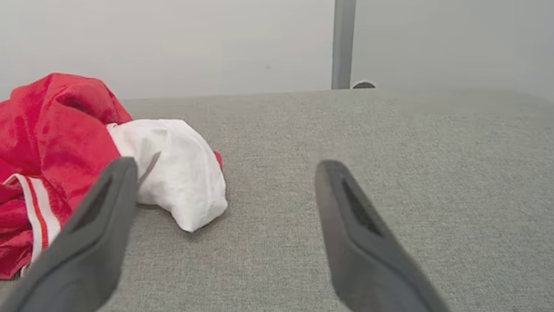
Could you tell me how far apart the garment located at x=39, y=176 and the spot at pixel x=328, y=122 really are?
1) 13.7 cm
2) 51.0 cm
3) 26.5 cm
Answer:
3
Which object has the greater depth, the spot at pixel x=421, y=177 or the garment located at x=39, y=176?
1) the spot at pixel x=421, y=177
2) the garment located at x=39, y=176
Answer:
1
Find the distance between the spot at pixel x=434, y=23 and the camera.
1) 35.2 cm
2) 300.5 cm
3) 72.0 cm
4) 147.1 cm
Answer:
3
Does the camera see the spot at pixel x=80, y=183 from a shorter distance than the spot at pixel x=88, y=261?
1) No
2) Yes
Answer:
1
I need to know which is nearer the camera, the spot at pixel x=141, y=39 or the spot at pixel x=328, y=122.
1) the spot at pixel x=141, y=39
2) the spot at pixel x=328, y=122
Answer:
2
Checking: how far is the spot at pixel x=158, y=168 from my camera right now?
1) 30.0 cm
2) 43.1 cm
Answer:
1
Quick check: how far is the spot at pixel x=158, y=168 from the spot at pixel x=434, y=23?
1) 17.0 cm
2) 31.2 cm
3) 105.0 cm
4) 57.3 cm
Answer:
4
